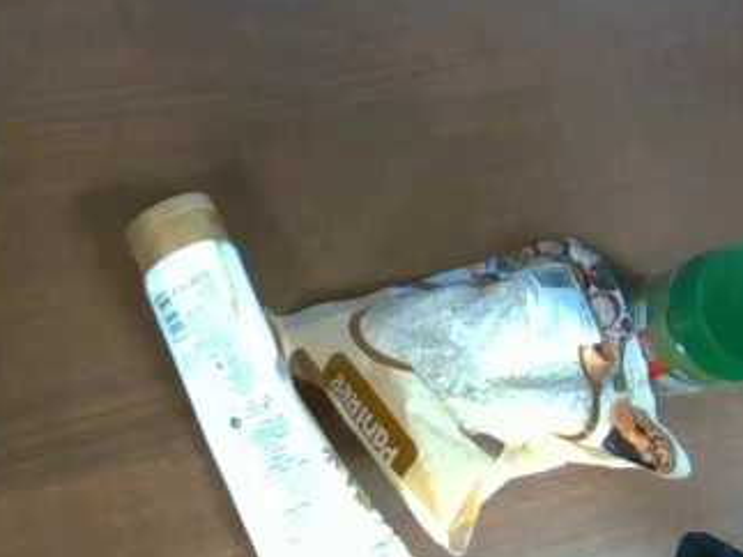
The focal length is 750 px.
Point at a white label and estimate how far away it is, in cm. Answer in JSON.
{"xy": [564, 311], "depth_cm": 39.7}
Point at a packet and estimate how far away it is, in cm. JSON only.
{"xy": [477, 364], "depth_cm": 38.6}
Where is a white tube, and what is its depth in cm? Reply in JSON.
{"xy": [334, 555], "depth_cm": 33.6}
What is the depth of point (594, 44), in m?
0.479
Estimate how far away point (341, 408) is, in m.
0.356
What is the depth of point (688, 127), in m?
0.474
